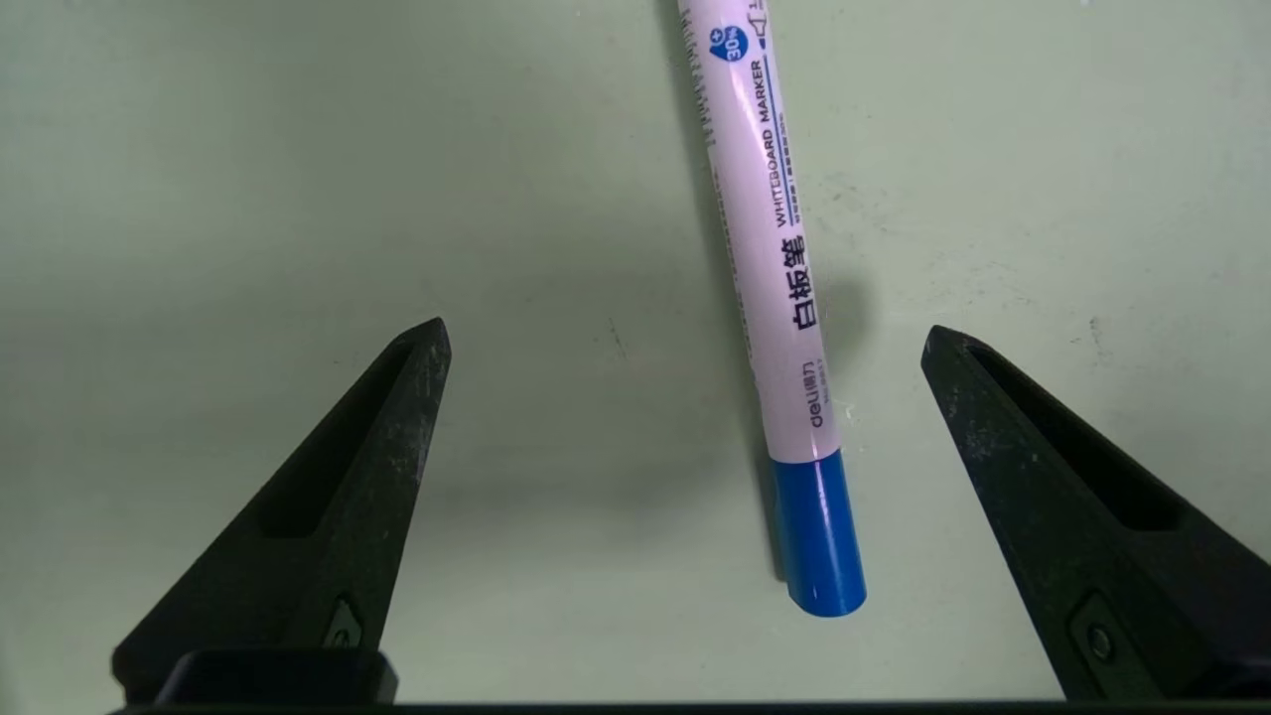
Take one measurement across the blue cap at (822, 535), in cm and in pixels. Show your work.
Physical size ≈ 1.6 cm
Edges: (780, 543), (853, 530)
Apparent size = √((853 - 780)² + (543 - 530)²) = 74 px
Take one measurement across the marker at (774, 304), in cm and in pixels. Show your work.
Physical size ≈ 1.5 cm
Edges: (742, 310), (816, 298)
Apparent size = √((816 - 742)² + (310 - 298)²) = 75 px
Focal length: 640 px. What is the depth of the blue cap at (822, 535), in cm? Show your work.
Distance from the camera = focal length × physical size / apparent size = 640 × 1.6 / 74 = 13.8 cm
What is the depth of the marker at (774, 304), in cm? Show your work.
Distance from the camera = focal length × physical size / apparent size = 640 × 1.5 / 75 = 12.8 cm
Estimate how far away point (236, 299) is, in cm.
13.8
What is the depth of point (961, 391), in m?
0.11
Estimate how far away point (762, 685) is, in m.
0.16
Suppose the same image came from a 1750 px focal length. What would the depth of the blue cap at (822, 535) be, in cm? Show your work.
Distance from the camera = focal length × physical size / apparent size = 1750 × 1.6 / 74 = 37.8 cm
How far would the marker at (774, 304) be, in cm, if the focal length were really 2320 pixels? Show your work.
Distance from the camera = focal length × physical size / apparent size = 2320 × 1.5 / 75 = 46.4 cm
